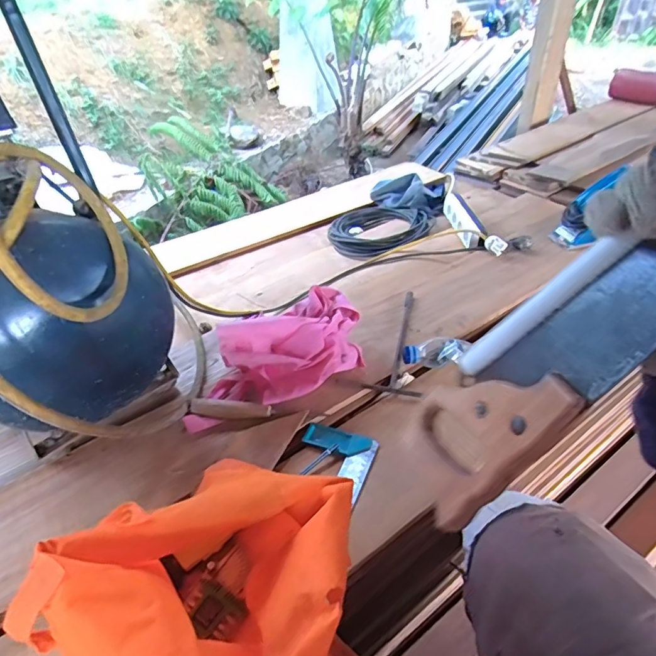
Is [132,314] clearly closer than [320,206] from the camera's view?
Yes

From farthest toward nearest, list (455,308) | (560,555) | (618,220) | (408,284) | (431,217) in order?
1. (431,217)
2. (408,284)
3. (455,308)
4. (560,555)
5. (618,220)

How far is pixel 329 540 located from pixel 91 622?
187 mm

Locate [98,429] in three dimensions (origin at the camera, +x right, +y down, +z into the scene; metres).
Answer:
(-0.274, 0.121, 0.563)

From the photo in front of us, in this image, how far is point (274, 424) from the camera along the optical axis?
725 mm

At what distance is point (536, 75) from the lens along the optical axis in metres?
2.142

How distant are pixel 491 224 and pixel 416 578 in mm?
1004

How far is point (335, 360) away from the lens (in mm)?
752

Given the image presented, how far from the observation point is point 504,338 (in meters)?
0.354

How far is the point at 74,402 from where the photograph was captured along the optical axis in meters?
0.621

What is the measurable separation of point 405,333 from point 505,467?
586 millimetres

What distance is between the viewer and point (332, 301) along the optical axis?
2.646 feet

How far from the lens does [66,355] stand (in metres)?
0.596

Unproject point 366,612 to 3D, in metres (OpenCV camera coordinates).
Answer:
(0.054, 0.398, 0.658)

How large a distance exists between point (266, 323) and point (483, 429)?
453mm

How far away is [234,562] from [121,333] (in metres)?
0.328

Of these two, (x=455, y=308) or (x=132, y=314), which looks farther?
(x=455, y=308)

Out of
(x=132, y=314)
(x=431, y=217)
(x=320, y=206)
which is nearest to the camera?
(x=132, y=314)

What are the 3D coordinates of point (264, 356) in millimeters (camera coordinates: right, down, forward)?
(-98, 44, 729)

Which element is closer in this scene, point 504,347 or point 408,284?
point 504,347

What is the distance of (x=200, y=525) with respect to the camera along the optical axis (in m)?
0.423

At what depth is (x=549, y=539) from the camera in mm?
517

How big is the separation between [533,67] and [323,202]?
4.006 ft
